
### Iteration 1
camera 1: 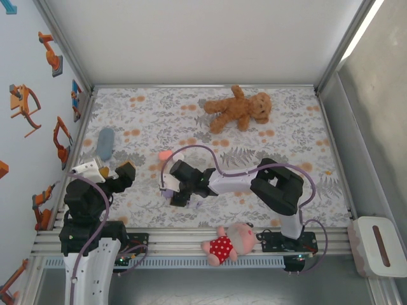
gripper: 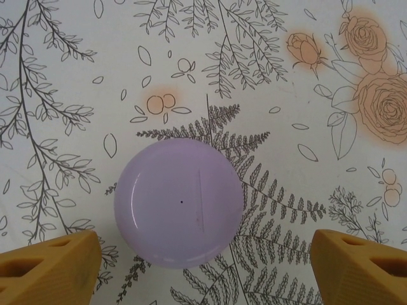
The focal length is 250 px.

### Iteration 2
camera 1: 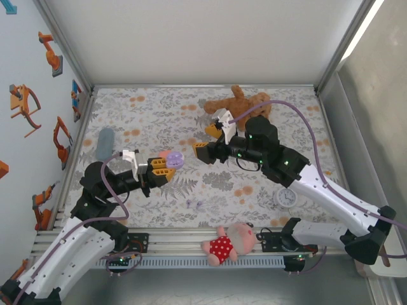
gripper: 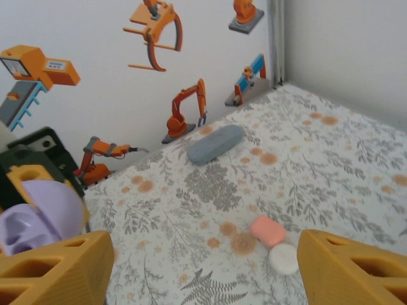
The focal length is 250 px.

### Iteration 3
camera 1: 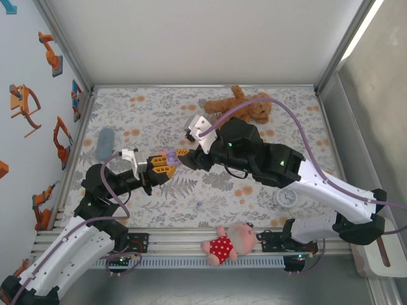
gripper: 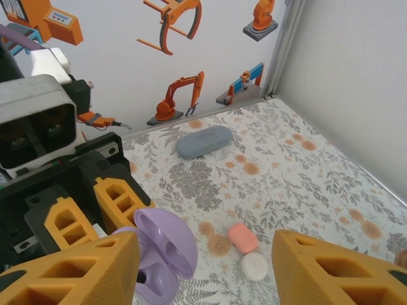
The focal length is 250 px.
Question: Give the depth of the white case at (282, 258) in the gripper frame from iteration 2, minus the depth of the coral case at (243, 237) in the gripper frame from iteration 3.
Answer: -89 mm

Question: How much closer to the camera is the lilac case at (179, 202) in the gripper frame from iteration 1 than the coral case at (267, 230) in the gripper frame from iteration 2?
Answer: 349 mm

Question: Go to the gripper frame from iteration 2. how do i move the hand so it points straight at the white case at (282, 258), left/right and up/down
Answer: 126 mm to the right, 260 mm down

